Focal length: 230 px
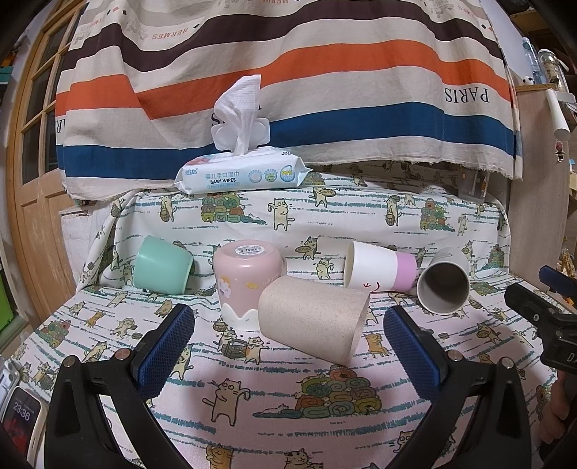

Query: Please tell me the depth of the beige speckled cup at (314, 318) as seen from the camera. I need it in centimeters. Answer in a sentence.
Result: The distance from the camera to the beige speckled cup at (314, 318) is 19.1 cm.
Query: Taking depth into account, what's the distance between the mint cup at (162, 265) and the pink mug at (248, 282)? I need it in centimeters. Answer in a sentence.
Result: A straight line from the mint cup at (162, 265) to the pink mug at (248, 282) would be 16.9 cm long.
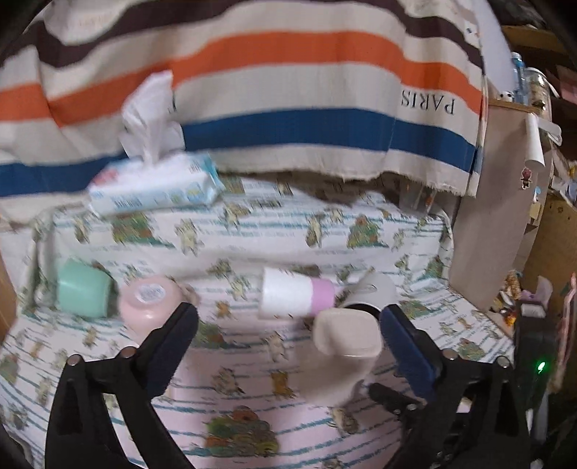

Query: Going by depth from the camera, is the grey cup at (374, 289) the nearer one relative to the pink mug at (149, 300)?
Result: no
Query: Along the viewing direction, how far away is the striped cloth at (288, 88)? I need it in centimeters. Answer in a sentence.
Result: The striped cloth at (288, 88) lies at roughly 29.8 cm from the camera.
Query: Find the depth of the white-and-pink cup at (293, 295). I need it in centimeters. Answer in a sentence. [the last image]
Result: The white-and-pink cup at (293, 295) appears at a camera distance of 30.4 cm.
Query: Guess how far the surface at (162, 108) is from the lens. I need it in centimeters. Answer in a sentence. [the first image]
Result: The z-distance from the camera to the surface at (162, 108) is 31.6 cm.
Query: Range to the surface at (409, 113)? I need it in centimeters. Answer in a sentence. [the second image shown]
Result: The z-distance from the camera to the surface at (409, 113) is 35.1 cm.
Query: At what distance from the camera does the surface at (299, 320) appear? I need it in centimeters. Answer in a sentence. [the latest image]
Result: The surface at (299, 320) has a depth from the camera of 33.6 cm.
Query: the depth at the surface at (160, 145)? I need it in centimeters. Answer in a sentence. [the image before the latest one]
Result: The camera is separated from the surface at (160, 145) by 35.0 cm.
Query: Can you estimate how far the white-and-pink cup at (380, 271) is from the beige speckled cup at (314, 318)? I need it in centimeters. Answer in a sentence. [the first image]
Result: The actual distance between the beige speckled cup at (314, 318) and the white-and-pink cup at (380, 271) is close to 16.0 cm.
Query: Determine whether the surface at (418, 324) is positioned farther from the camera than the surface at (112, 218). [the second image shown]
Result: yes
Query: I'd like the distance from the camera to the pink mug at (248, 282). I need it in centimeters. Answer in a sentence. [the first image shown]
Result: Looking through the camera, the pink mug at (248, 282) is about 23.3 cm away.
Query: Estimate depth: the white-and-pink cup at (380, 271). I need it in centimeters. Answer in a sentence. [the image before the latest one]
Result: The white-and-pink cup at (380, 271) appears at a camera distance of 30.5 cm.
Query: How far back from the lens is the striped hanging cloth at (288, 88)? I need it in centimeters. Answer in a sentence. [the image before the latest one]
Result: The range from the camera to the striped hanging cloth at (288, 88) is 35.8 cm.
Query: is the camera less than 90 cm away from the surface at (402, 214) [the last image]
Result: yes
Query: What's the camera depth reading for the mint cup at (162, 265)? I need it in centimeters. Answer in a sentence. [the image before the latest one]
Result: The estimated depth of the mint cup at (162, 265) from the camera is 30.6 cm.
